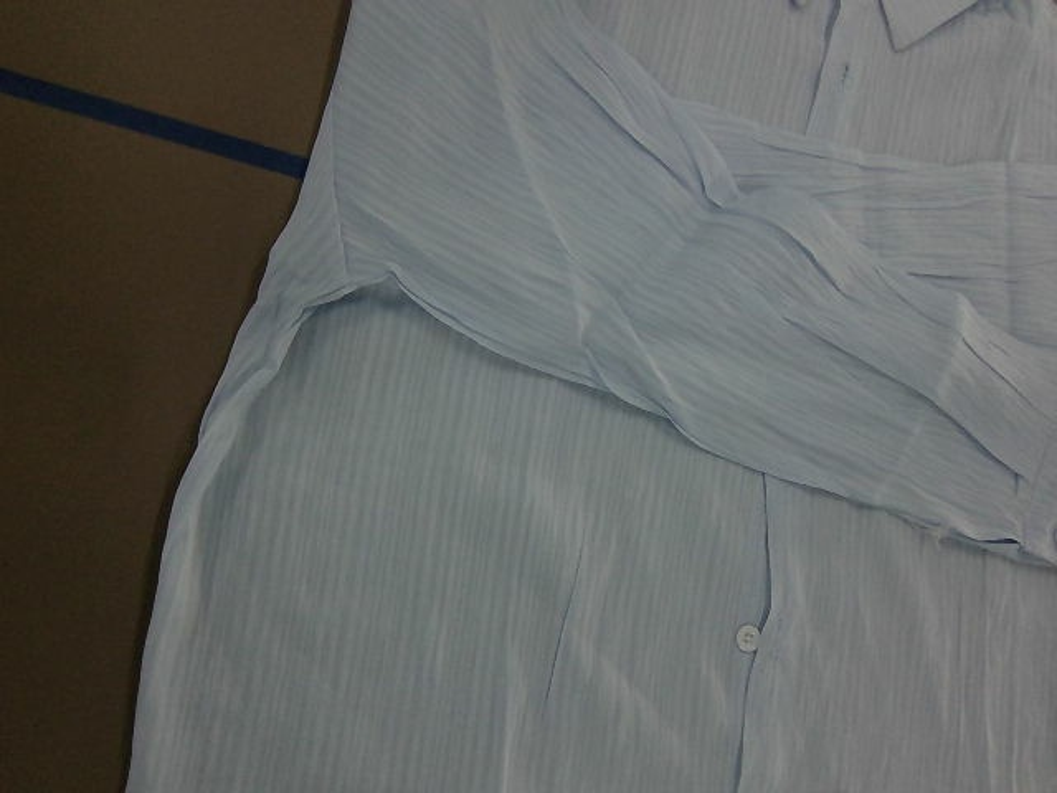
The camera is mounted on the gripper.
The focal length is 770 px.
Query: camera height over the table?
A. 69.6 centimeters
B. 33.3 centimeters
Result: B.
